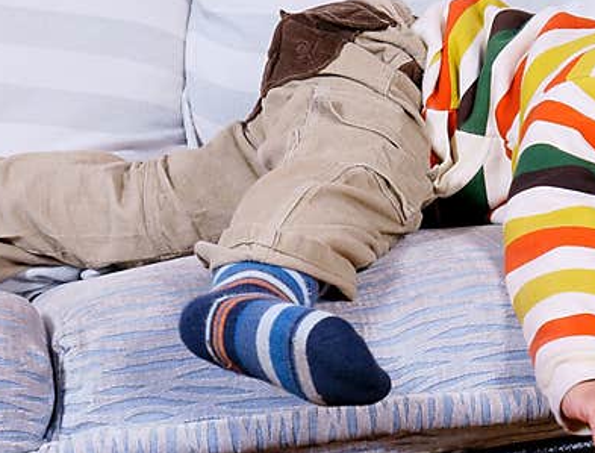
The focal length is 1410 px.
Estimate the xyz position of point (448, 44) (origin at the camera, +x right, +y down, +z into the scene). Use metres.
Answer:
(0.14, -0.17, 1.30)

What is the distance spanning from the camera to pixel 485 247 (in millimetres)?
1123

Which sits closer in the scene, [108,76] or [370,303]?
[370,303]

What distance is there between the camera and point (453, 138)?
4.15 feet

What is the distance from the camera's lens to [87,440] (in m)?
1.03

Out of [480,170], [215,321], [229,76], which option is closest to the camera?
[215,321]

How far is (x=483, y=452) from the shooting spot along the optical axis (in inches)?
43.2

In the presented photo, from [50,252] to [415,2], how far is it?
463 mm

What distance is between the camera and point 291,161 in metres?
1.15

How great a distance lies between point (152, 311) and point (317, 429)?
16cm

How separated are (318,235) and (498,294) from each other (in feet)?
0.47

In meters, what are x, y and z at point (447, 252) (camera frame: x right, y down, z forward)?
(0.12, 0.02, 1.12)

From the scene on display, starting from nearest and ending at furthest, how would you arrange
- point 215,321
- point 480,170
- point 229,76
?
point 215,321, point 480,170, point 229,76

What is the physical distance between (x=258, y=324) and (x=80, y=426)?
0.19 meters

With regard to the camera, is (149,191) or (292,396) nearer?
(292,396)

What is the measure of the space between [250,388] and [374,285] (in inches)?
5.0

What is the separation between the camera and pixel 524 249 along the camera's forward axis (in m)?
1.01

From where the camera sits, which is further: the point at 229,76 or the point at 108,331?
the point at 229,76

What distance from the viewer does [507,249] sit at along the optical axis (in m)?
1.03

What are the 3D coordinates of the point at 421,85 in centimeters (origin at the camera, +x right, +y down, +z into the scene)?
(12, -13, 130)

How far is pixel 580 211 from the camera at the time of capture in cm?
101

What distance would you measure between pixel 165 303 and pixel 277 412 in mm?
128

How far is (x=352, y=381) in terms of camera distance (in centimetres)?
89
